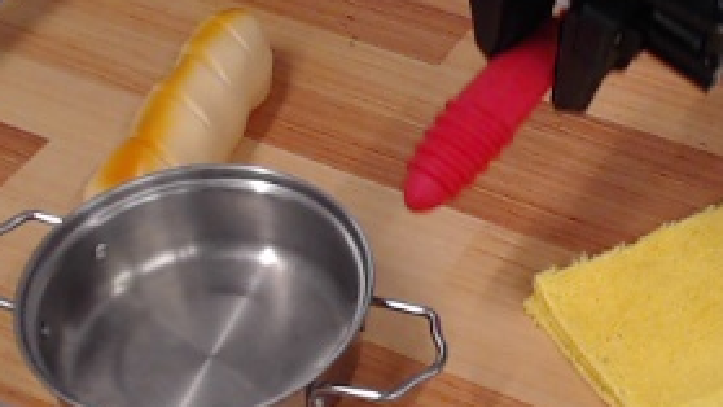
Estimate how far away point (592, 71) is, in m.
0.426
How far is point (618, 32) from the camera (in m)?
0.408
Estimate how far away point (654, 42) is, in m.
0.415
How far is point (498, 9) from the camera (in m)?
0.438
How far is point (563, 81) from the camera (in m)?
0.441
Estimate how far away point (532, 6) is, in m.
0.459
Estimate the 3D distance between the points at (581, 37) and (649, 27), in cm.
1.8
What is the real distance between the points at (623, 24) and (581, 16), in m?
0.012
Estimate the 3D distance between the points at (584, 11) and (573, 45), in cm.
1.4
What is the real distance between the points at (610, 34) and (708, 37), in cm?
2.6
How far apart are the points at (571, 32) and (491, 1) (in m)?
0.029
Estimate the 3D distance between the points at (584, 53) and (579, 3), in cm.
1.4
